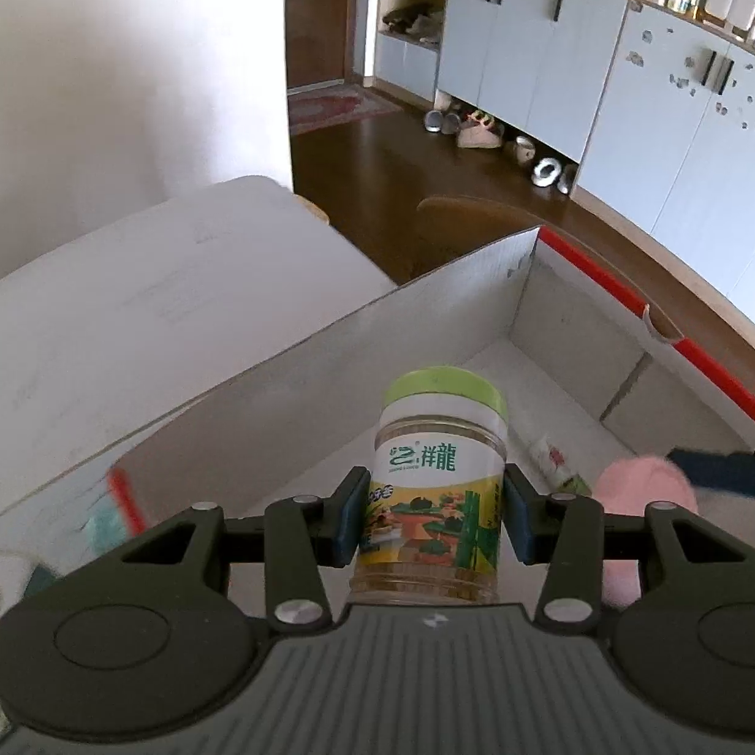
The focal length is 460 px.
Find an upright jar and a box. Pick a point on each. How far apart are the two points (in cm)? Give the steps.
Upright jar: pixel (439, 486), depth ≈ 12.7 cm
Box: pixel (329, 382), depth ≈ 23.7 cm
Gap across the image ≈ 6.2 cm
Depth gap = 23.7 - 12.7 = 11.0 cm
Straight-line distance = √(gap across the image² + depth gap²) = √(6.2² + 11.0²) = 12.6 cm
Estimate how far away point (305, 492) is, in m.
0.27
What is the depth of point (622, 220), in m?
1.76
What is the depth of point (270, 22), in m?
0.84
